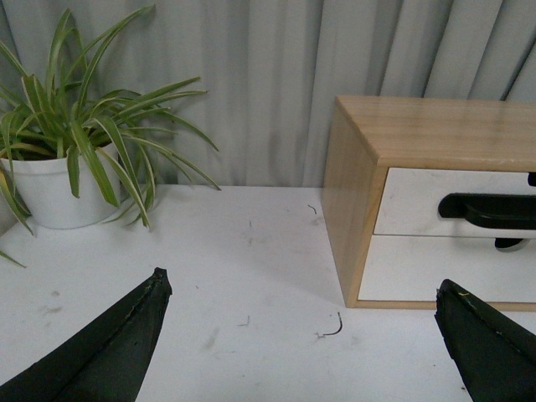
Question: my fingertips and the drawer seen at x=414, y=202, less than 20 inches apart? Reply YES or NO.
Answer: YES

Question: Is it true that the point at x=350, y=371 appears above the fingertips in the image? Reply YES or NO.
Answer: NO

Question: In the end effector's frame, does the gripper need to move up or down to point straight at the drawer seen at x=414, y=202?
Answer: down

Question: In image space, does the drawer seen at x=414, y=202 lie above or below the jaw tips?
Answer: above

